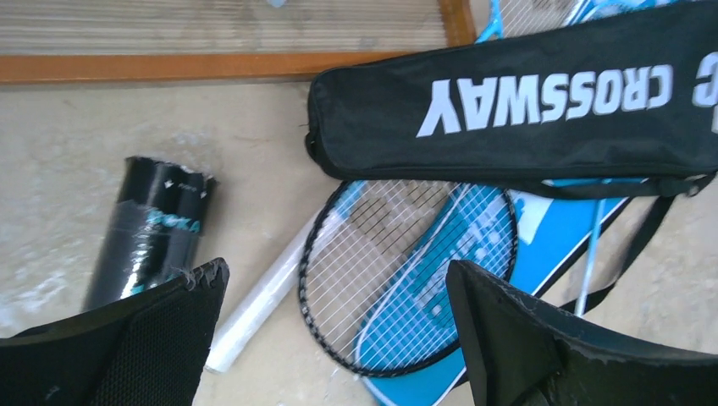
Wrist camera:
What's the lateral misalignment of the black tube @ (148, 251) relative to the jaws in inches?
left 5.5in
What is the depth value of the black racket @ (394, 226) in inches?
about 13.3in
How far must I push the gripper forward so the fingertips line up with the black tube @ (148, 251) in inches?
about 2.4in
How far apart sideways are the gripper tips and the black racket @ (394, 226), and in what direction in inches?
right 1.4in
